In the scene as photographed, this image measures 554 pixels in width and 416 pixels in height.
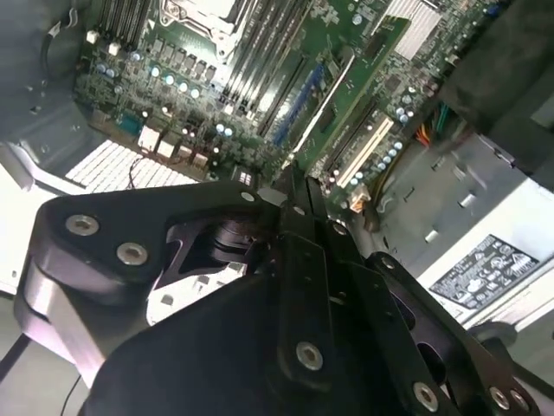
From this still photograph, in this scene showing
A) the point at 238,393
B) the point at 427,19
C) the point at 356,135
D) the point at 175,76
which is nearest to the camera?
the point at 238,393

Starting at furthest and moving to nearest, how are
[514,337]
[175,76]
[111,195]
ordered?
[514,337], [175,76], [111,195]

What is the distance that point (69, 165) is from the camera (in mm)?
278

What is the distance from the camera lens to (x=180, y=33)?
31.0 cm

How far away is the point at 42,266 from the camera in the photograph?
70mm

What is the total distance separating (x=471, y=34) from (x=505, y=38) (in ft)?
0.168

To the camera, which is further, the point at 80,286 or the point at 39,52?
the point at 39,52

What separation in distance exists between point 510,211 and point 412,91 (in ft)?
0.508

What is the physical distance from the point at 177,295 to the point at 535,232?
0.444 metres

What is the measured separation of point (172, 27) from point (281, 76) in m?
0.108

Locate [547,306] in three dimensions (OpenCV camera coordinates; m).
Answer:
(0.409, 0.152, 0.510)

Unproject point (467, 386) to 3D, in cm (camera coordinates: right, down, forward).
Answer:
(4.9, 4.7, 8.8)

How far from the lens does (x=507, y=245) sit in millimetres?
242

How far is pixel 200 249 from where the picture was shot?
0.361ft

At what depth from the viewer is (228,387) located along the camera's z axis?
6.0 centimetres

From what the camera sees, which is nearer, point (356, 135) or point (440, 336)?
point (440, 336)

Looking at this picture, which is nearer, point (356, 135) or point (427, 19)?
point (427, 19)

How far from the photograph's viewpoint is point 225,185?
116 mm

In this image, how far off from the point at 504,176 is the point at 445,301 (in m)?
0.107

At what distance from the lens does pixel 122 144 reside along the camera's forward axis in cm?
33.5

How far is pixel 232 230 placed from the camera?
0.113 m

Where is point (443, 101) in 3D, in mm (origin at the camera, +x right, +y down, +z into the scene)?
(144, -89, 292)

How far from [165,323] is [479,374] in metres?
0.078
